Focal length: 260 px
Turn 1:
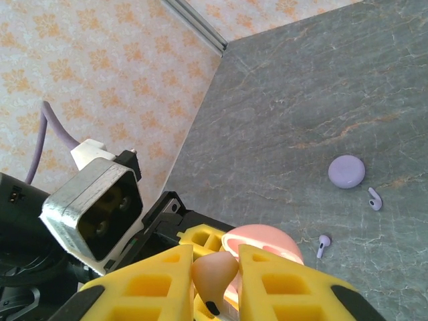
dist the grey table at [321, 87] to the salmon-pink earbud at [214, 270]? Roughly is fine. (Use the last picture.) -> 0.48 m
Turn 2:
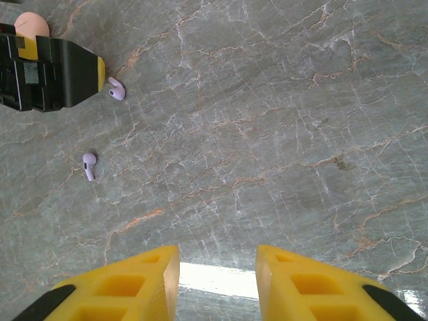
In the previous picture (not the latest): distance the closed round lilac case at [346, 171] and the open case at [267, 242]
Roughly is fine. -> 0.28 m
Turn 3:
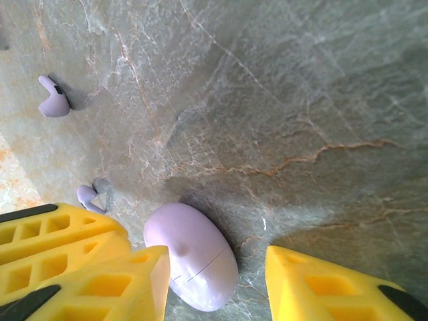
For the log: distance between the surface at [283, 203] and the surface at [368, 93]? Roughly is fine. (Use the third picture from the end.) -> 0.22 m
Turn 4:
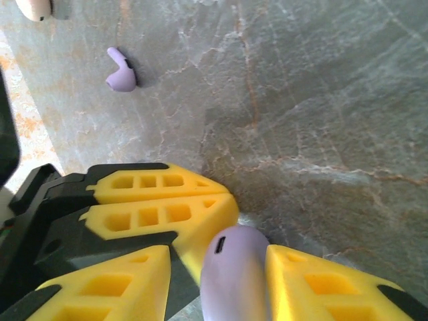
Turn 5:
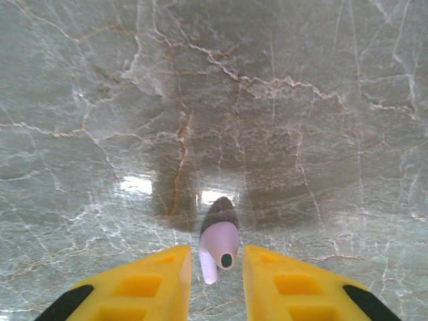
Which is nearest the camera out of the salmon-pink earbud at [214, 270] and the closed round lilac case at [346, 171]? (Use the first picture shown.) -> The salmon-pink earbud
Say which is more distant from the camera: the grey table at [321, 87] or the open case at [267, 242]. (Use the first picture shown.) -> The grey table
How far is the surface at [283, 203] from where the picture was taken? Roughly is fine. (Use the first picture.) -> 0.44 m
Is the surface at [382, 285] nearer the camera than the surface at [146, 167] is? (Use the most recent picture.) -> No
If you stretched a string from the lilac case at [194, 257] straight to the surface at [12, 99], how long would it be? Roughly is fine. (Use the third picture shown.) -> 0.31 m
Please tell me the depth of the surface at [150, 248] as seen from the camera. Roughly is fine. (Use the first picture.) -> 0.17 m
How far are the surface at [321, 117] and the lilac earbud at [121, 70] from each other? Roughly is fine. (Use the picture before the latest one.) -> 0.12 m
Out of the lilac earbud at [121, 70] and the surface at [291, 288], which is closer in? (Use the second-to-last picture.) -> The surface at [291, 288]
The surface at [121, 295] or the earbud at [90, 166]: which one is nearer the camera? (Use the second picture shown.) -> The surface at [121, 295]
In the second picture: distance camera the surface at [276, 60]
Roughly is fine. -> 0.23 m
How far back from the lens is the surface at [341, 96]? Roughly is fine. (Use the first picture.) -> 0.45 m
